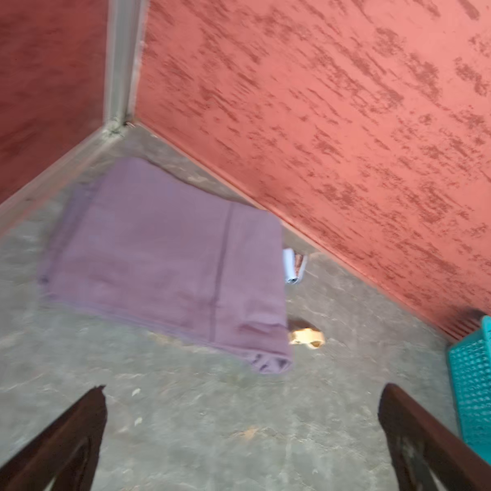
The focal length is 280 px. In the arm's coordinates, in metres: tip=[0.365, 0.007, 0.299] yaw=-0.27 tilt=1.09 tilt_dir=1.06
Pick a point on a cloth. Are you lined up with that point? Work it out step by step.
Cloth: pixel (162, 258)
Spot straight below the gripper: (131, 426)
Gap right in the picture ≈ 0.003 m
Gap up in the picture ≈ 0.206 m
Picture right, in the arm's axes = (cos(yaw), sin(yaw)) = (cos(-0.27), sin(-0.27)) = (0.964, -0.267)
Picture up, in the arm's axes = (-sin(yaw), cos(yaw)) = (0.267, 0.964)
Move = gap right × picture right + gap up × picture up = 0.003 × (0.964, -0.267) + 0.206 × (0.267, 0.964) = (0.058, 0.198) m
New position = tip + move = (0.365, 0.007) + (0.058, 0.198) = (0.423, 0.205) m
Distance to move = √(0.058² + 0.198²) = 0.206 m
Lined up (within 0.02 m)? 0.206 ≥ 0.02, so no
